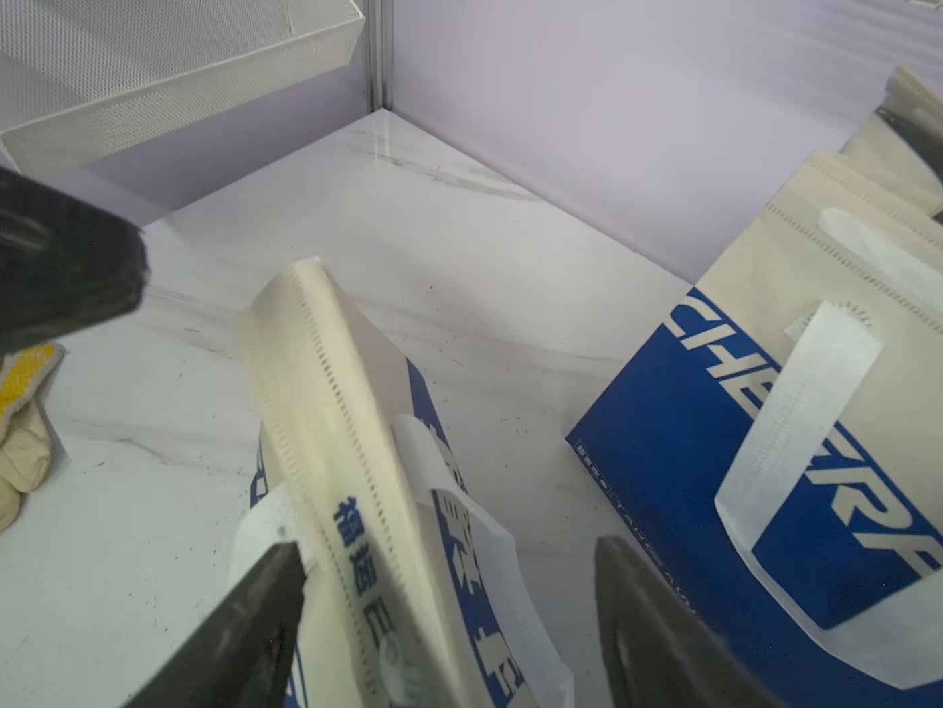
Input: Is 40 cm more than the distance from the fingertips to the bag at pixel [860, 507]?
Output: yes
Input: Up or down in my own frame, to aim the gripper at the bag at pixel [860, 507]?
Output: down
